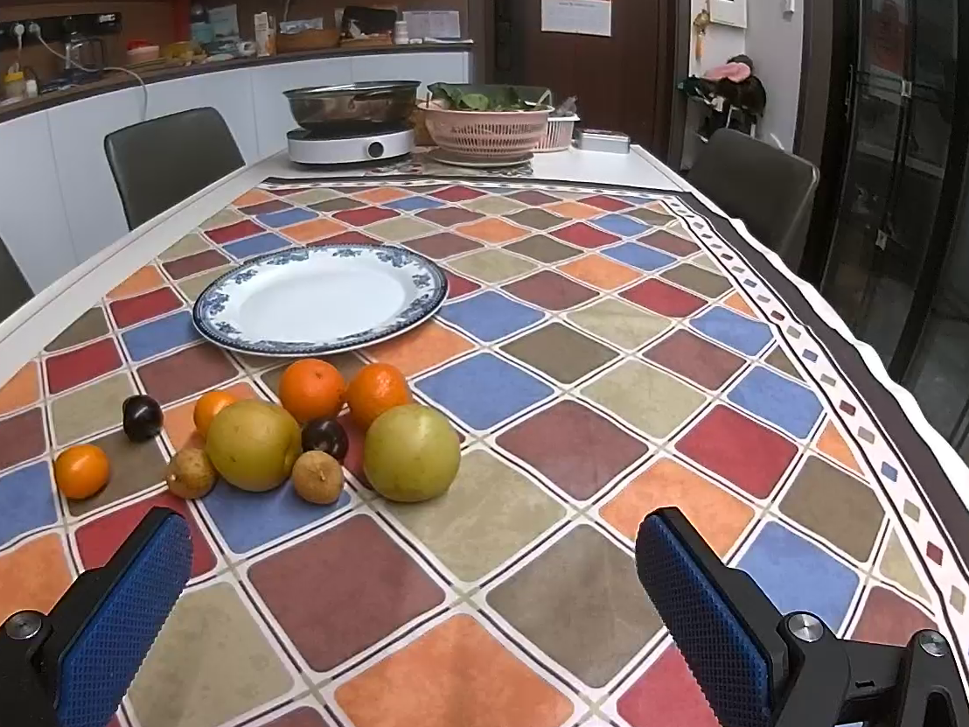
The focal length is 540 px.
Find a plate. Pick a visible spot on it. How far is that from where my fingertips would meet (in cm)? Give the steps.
Where the fingertips would meet: at (419, 499), depth ≈ 12.9 cm
Plate: at (317, 298), depth ≈ 46.1 cm
Forward = object depth - fingertip depth = 46.1 - 12.9 = 33.2 cm
Right of the fingertips ≈ -8.5 cm
Down from the fingertips ≈ -8.1 cm
Total distance = sqrt(forward^2 + right^2 + down^2) = sqrt(33.2^2 + (-8.5)^2 + (-8.1)^2) = 35.2 cm
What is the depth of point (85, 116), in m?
1.082
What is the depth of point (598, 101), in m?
2.224
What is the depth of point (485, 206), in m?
0.694
